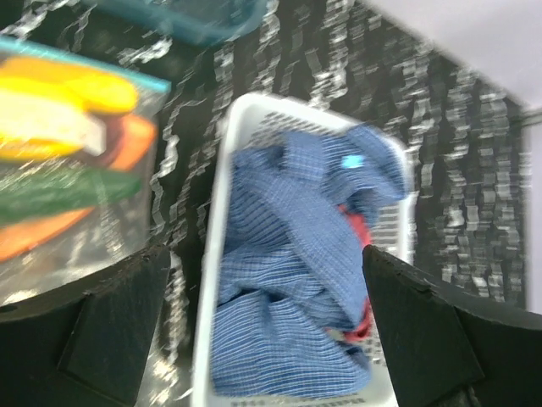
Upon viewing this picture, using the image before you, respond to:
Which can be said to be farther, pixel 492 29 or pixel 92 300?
pixel 492 29

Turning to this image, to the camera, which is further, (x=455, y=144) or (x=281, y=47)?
(x=455, y=144)

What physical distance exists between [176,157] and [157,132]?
3.7cm

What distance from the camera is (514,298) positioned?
707mm

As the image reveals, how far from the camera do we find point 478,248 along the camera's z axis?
673mm

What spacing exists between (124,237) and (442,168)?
58.8cm

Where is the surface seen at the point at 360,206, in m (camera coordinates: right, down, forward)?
(0.117, 0.000, 0.439)

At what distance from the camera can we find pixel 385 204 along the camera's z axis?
1.404 ft

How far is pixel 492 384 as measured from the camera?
0.218ft

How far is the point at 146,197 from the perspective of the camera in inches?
15.64

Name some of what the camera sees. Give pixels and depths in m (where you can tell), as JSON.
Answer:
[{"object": "teal zip strip", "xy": [106, 68]}, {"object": "fake food", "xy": [73, 102], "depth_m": 0.309}]

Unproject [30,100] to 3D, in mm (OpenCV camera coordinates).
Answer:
(-211, -93, 285)

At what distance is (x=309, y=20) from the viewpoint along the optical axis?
54.7 cm

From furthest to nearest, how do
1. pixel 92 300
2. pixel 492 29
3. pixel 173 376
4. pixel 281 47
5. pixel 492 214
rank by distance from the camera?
pixel 492 214
pixel 492 29
pixel 281 47
pixel 173 376
pixel 92 300

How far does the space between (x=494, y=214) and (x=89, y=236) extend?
77.1 cm

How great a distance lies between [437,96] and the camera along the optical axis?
0.675 meters

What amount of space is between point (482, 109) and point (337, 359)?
26.70 inches

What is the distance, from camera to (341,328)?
1.191 feet
